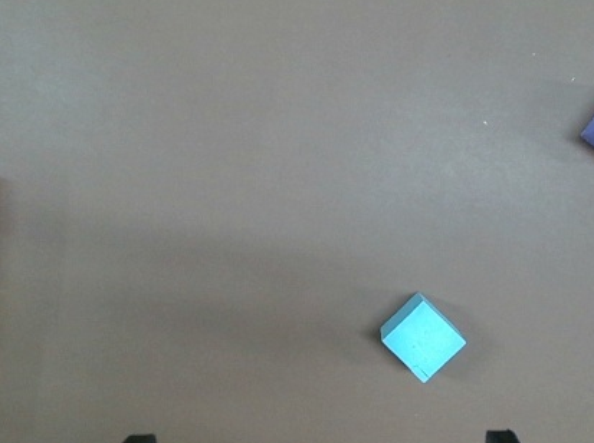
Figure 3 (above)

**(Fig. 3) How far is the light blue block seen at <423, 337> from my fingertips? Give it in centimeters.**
about 39.9 centimeters

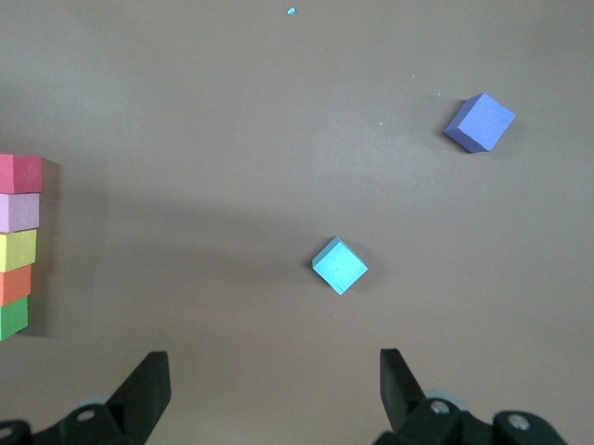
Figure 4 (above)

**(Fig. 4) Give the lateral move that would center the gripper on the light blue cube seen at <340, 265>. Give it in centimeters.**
right: 7.7 centimeters

